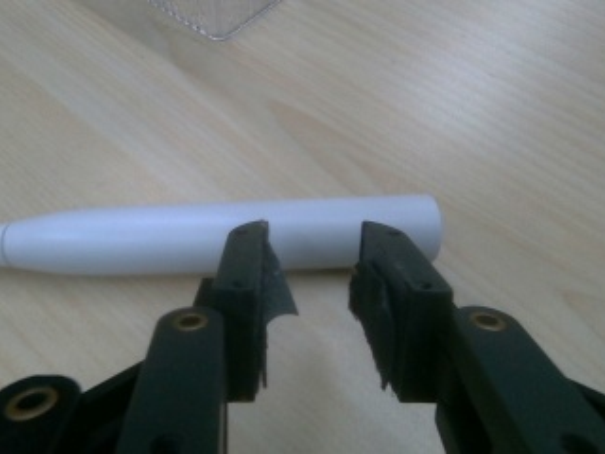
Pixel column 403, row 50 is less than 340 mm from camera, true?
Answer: yes
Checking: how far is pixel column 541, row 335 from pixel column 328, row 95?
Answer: 135 mm
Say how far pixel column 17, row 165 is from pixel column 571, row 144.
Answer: 250 mm
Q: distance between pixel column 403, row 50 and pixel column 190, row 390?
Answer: 211 mm
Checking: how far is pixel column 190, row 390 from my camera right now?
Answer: 54 mm
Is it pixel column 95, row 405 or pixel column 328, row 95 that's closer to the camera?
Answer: pixel column 95, row 405
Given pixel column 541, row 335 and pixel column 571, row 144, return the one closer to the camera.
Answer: pixel column 541, row 335
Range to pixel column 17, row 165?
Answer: 169 mm
